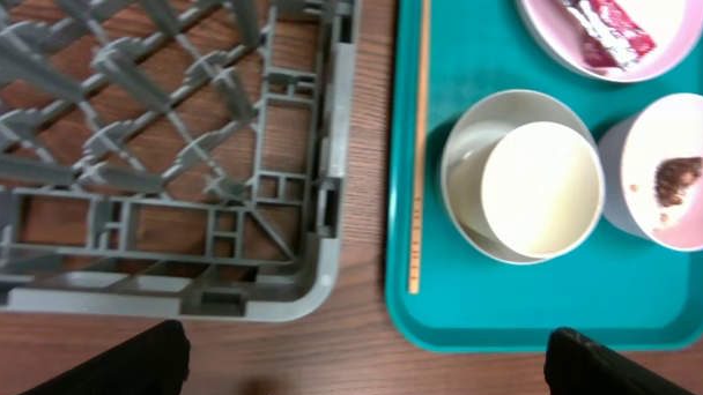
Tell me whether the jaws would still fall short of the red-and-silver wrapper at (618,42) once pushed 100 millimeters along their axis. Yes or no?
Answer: Yes
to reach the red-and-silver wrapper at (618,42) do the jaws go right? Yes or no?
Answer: Yes
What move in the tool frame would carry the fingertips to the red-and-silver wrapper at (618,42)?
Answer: Right 189 millimeters; up 62 millimeters; forward 238 millimeters
